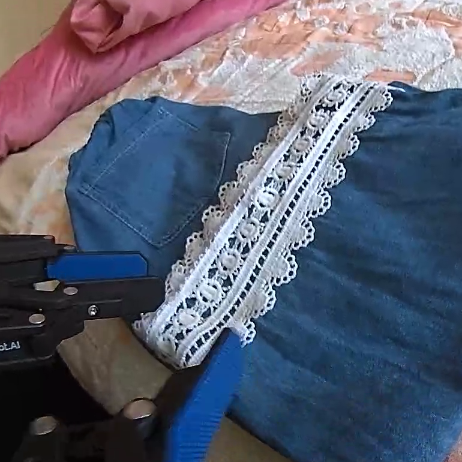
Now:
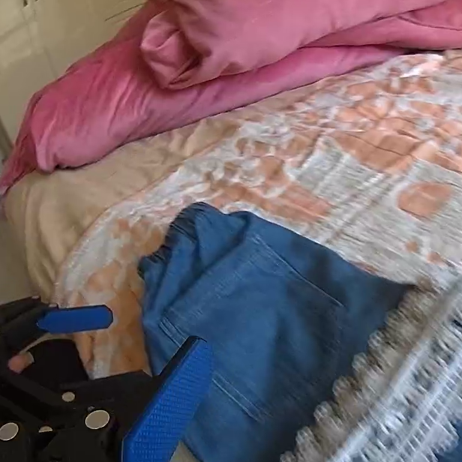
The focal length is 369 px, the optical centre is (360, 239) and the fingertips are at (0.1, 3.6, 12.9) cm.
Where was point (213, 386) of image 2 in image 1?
[118, 222]
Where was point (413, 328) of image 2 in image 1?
[287, 126]
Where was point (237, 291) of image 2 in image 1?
[143, 148]
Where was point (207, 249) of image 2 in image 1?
[120, 127]
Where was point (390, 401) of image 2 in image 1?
[264, 180]
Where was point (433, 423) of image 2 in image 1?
[305, 191]
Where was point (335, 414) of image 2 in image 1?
[218, 210]
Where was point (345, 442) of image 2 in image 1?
[222, 226]
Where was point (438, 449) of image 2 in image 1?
[312, 214]
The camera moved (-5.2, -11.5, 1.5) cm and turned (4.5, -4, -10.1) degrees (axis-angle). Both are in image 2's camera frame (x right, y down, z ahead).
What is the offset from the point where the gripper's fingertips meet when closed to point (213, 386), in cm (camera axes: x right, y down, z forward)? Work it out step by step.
In image 1: (118, 222)
Lens distortion: too large to triangulate
Depth by eye ~ 20.9 cm
Right of the camera ~ -9.3 cm
Down from the camera ~ 9.4 cm
From the fingertips = (right, down, depth) - fingertips = (-9.3, 9.4, 20.9) - (0.1, 3.6, 12.9) = (-9.4, 5.8, 8.0) cm
Between the fingers? no
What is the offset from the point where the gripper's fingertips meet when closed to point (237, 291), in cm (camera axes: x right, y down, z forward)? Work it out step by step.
In image 1: (143, 148)
Lens distortion: too large to triangulate
Depth by eye ~ 24.9 cm
Right of the camera ~ -8.6 cm
Down from the camera ~ 3.7 cm
From the fingertips = (right, down, depth) - fingertips = (-8.6, 3.7, 24.9) - (0.1, 3.6, 12.9) = (-8.7, 0.1, 12.0) cm
Between the fingers? no
